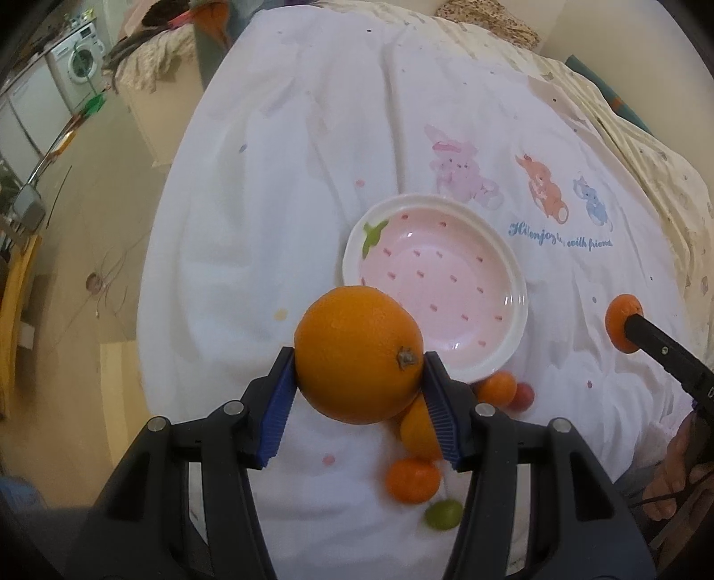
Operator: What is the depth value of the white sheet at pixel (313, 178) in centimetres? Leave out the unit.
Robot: 28.2
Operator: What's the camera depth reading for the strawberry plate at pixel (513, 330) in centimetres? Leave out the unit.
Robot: 24.6
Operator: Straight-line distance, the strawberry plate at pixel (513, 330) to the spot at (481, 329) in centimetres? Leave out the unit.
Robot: 3.5
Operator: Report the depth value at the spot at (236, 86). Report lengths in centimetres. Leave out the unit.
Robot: 26.4
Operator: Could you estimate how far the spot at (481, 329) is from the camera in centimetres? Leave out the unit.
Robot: 26.1
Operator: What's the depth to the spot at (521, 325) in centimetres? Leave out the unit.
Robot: 24.6
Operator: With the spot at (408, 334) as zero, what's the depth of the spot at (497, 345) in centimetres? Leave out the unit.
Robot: 13.5
